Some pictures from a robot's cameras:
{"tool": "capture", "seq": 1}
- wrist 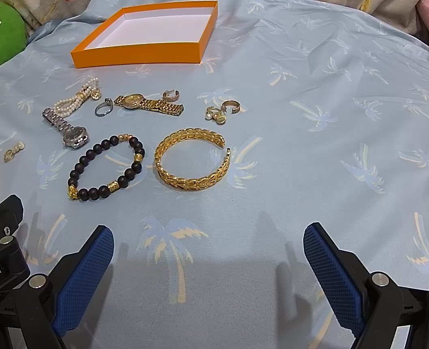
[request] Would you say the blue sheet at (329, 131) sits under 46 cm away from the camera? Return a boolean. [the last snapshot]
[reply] true
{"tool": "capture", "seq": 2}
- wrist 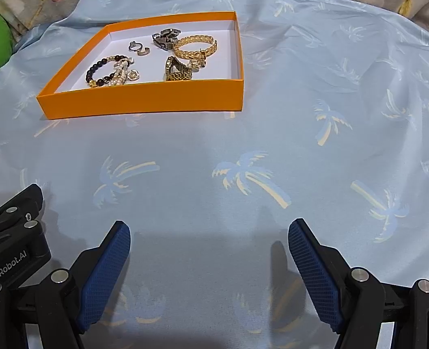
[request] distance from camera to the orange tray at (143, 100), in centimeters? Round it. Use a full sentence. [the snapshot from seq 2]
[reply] The distance from the camera to the orange tray at (143, 100) comes out to 20 cm.
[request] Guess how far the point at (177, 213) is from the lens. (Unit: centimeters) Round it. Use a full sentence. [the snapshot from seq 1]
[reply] Relative to the camera, the point at (177, 213) sits at a depth of 16 cm.
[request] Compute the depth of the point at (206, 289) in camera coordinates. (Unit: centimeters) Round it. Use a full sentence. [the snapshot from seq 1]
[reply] The point at (206, 289) lies at roughly 13 cm from the camera.
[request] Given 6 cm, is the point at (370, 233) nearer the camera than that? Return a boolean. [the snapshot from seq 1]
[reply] false
